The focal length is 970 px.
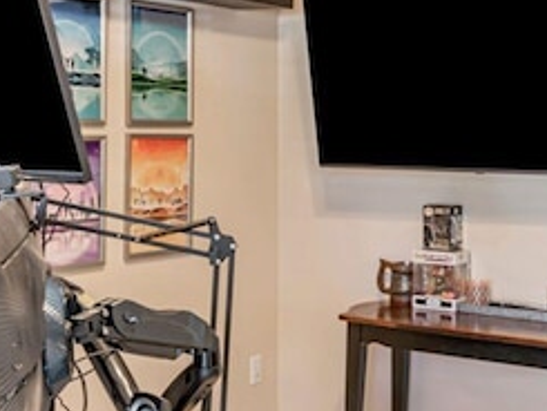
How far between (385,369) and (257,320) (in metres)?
0.57

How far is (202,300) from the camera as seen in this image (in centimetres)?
388

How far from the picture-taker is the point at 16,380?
1308 millimetres

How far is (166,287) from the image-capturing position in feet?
12.1

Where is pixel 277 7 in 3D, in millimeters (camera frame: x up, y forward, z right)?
(794, 3857, 18)

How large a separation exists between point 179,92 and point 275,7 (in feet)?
1.78

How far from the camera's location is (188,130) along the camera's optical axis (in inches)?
147

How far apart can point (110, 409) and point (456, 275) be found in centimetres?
134

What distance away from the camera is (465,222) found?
372cm

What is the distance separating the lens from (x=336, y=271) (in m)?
4.07

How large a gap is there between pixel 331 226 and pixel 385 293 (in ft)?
1.50

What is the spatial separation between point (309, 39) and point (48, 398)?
2299 mm

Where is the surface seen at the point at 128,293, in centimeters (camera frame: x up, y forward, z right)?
(-31, 354, -52)

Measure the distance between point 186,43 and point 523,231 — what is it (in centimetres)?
145

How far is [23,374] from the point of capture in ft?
4.42

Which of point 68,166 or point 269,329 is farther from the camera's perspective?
point 269,329

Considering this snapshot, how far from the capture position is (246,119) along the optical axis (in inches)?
158

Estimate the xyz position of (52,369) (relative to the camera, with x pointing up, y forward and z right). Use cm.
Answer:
(-27, 165, -37)

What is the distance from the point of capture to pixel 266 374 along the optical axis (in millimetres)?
4202
